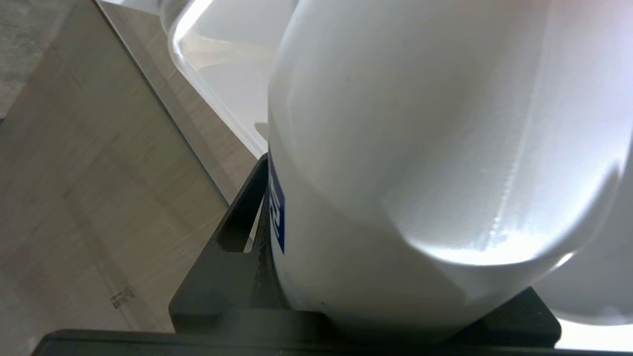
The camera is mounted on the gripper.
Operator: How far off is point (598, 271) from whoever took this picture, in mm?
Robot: The distance from the camera to point (598, 271) is 252 millimetres.
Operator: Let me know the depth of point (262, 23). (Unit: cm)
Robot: From the lens, point (262, 23) is about 23.6 centimetres away.
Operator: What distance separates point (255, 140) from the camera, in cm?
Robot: Point (255, 140) is at a depth of 28.3 centimetres.
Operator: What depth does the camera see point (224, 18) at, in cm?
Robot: The z-distance from the camera to point (224, 18) is 24.2 centimetres.
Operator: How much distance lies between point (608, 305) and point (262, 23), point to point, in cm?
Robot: Going straight from point (608, 305) to point (262, 23) covers 35.2 centimetres.
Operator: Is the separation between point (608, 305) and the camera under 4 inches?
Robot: No.
